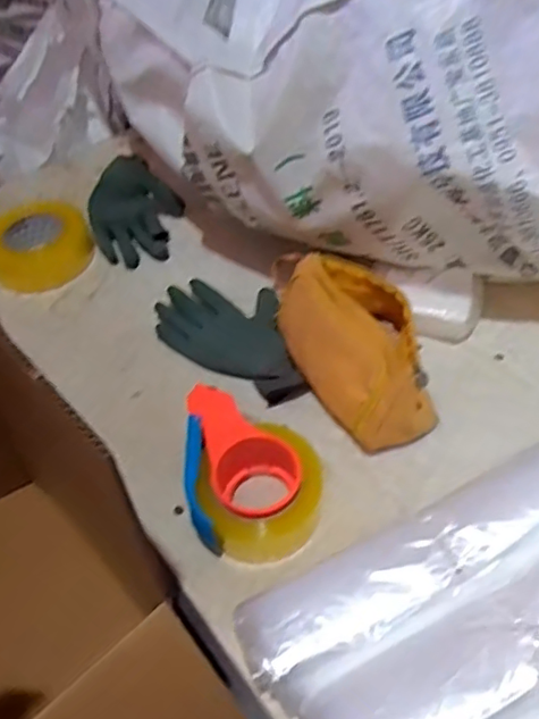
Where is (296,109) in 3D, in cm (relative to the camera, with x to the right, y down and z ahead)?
(2.7, -24.6, 63.7)

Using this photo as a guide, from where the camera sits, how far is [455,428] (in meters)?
0.658

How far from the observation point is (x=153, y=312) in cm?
78.0

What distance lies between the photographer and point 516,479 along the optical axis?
0.561 m

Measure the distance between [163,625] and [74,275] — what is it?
52.6 cm

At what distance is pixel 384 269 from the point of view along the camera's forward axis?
770 mm

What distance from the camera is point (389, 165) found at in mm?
619

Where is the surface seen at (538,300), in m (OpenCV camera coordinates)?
(0.315, -0.069, 0.764)

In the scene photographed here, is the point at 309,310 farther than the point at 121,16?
No

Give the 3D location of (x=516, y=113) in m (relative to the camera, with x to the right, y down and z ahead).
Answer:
(0.220, -0.219, 0.575)

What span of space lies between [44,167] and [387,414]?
2.440 feet

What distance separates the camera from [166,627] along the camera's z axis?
51.4 cm

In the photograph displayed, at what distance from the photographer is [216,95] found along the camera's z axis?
0.675 metres

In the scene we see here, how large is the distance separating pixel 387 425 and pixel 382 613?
0.177m

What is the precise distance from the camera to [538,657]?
45.0cm

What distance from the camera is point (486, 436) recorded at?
2.131ft

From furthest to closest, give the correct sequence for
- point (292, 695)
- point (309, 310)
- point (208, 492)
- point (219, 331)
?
point (219, 331), point (309, 310), point (208, 492), point (292, 695)

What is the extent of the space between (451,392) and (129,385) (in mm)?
351

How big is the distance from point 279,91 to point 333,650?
50.3 cm

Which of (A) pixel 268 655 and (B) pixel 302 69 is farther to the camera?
(B) pixel 302 69

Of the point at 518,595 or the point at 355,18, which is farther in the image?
the point at 355,18

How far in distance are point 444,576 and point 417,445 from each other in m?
0.164

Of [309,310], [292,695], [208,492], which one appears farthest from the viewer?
[309,310]
